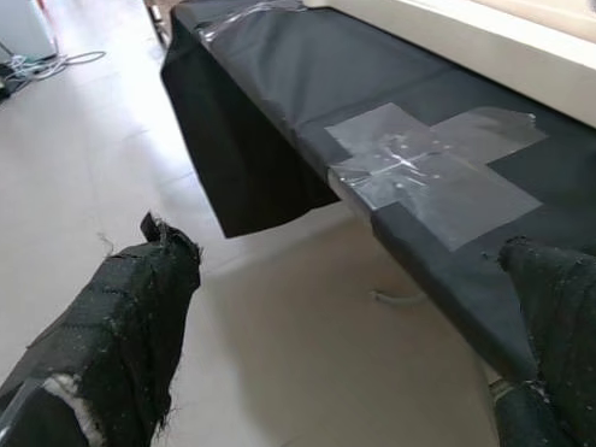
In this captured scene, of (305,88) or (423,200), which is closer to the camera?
(423,200)

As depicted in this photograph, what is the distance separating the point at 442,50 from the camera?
0.382 metres

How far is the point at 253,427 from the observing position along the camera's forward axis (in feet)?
2.959

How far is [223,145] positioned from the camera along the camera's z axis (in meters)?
0.908

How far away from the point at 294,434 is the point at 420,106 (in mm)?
706

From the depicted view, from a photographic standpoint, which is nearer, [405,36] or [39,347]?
[39,347]

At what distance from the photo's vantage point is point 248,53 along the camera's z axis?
1.645ft

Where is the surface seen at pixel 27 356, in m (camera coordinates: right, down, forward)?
(-0.036, 0.018, 0.068)

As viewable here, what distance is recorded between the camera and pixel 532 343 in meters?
0.091

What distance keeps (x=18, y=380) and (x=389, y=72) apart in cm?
37.2

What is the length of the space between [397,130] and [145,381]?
10.47 inches

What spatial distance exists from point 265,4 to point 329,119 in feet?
1.141

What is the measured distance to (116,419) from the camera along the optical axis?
0.234 ft

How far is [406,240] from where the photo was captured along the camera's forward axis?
0.784 feet

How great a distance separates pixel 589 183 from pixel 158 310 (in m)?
0.227

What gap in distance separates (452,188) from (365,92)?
144mm

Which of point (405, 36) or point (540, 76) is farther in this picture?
point (405, 36)

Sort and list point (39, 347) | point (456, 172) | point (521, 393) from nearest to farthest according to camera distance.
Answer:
point (39, 347) → point (521, 393) → point (456, 172)

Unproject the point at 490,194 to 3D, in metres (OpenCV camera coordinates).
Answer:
(0.098, -0.015, 0.245)

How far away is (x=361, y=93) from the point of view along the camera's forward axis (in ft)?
1.214

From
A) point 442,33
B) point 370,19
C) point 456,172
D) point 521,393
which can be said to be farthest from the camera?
point 370,19

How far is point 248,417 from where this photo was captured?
918 millimetres

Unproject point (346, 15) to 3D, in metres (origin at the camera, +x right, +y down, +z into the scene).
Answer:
(0.053, -0.231, 0.531)
